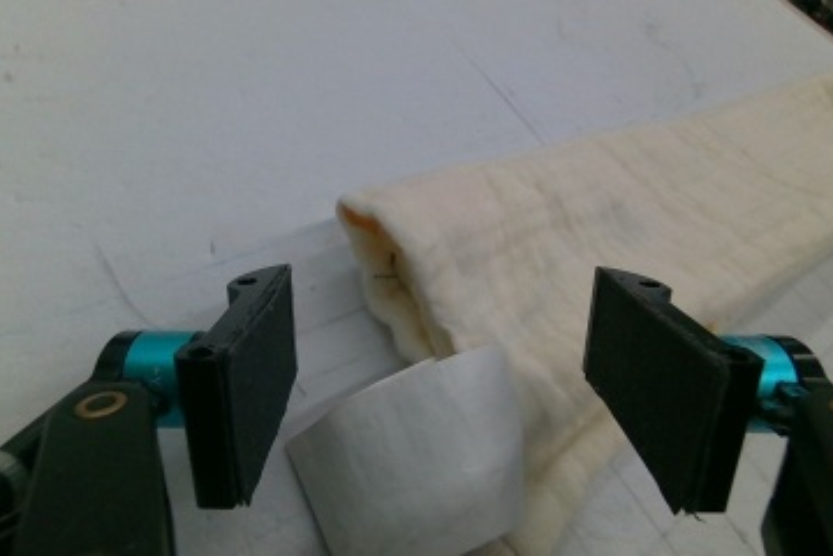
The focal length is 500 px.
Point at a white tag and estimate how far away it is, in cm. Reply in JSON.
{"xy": [413, 455], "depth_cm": 8.8}
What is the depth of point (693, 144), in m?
0.177
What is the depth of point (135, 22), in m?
0.157
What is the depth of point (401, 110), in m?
0.171
